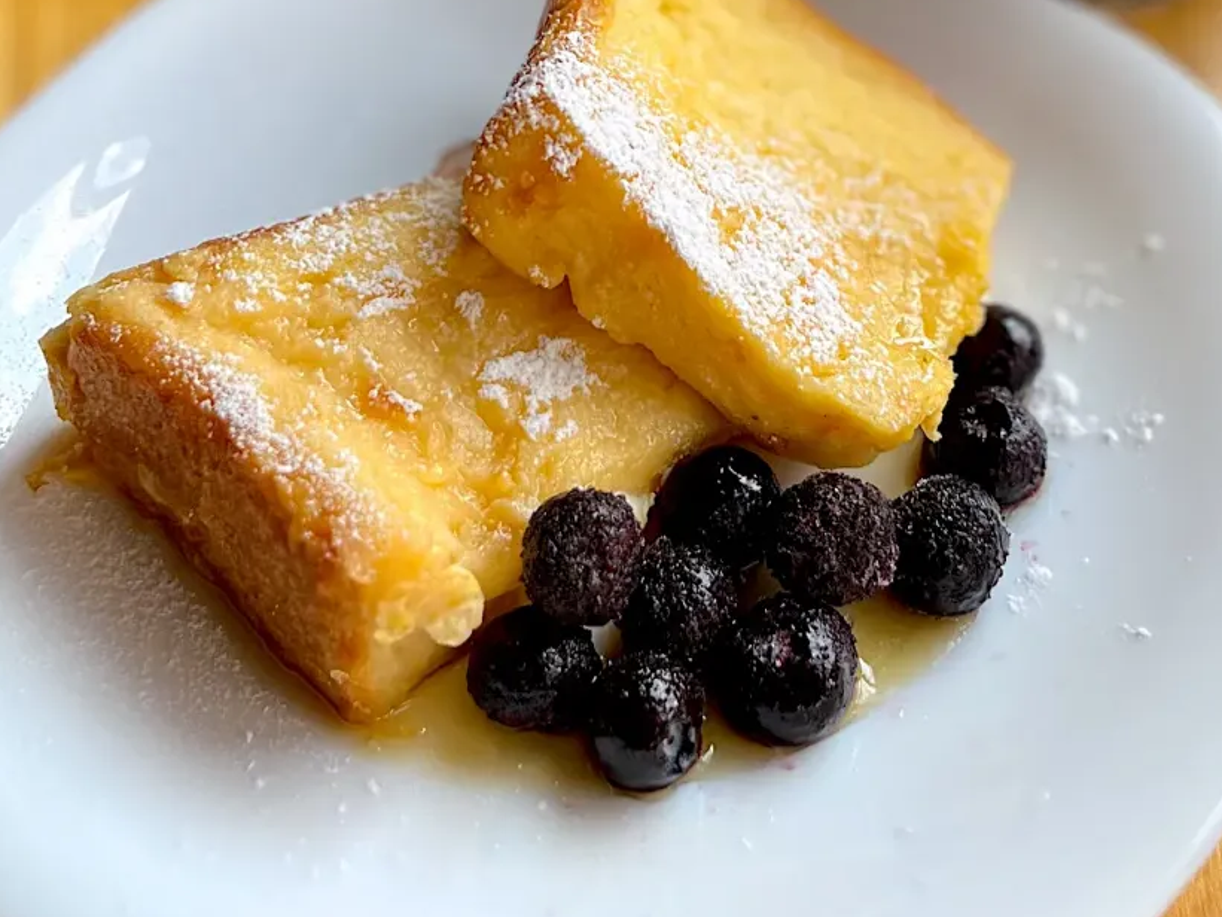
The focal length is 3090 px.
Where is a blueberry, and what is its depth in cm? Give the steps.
Location: (786, 670)
Opposite edges: (746, 734), (826, 608)
Size in the image = √((826 − 746)² + (734 − 608)²) = 149 px
True size ≈ 1.6 cm
Distance = focal length × true size / size in the image = 3090 × 1.6 / 149 = 33.2 cm
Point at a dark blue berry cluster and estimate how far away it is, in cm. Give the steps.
Location: (713, 563)
Opposite edges: (491, 716), (1039, 436)
Size in the image = √((1039 − 491)² + (716 − 436)²) = 615 px
True size ≈ 6.8 cm
Distance = focal length × true size / size in the image = 3090 × 6.8 / 615 = 34.2 cm
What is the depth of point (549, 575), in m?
0.336
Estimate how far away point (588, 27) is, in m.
0.379
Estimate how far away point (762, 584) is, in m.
0.356
